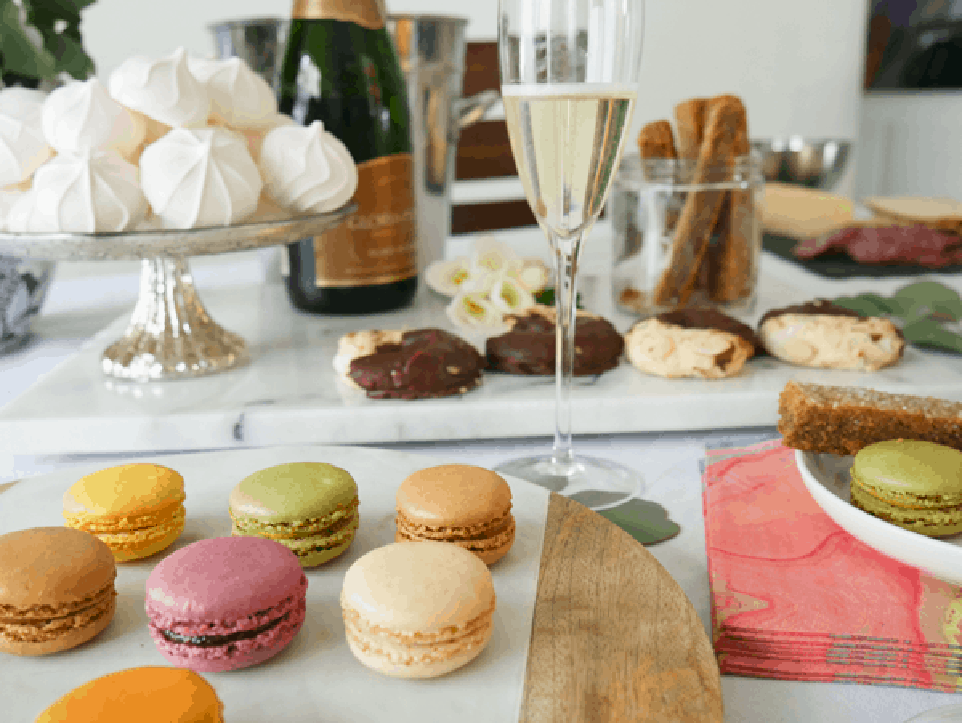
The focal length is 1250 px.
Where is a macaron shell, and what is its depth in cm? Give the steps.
Position in the image: (223, 579)
Opposite edges: (148, 590), (300, 568)
Apparent size = sqrt((300 - 148)**2 + (590 - 568)**2) = 154 px
Physical size ~ 4.7 cm
Depth = focal length * physical size / apparent size = 1250 * 4.7 / 154 = 38.1 cm
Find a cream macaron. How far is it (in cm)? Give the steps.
Position in the image: (417, 608)
Opposite edges: (343, 616), (494, 600)
Apparent size = sqrt((494 - 343)**2 + (616 - 600)**2) = 152 px
Physical size ~ 4.6 cm
Depth = focal length * physical size / apparent size = 1250 * 4.6 / 152 = 37.8 cm
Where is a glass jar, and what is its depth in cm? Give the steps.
Position in the image: (687, 234)
Opposite edges: (640, 315), (739, 156)
Apparent size = sqrt((739 - 640)**2 + (315 - 156)**2) = 187 px
Physical size ~ 10.9 cm
Depth = focal length * physical size / apparent size = 1250 * 10.9 / 187 = 72.9 cm
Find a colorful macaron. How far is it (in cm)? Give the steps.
Position in the image: (225, 603)
Opposite edges: (149, 622), (307, 582)
Apparent size = sqrt((307 - 149)**2 + (622 - 582)**2) = 163 px
Physical size ~ 4.9 cm
Depth = focal length * physical size / apparent size = 1250 * 4.9 / 163 = 37.6 cm
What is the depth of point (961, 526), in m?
0.417
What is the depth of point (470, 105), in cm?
89.8
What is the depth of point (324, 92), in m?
0.783
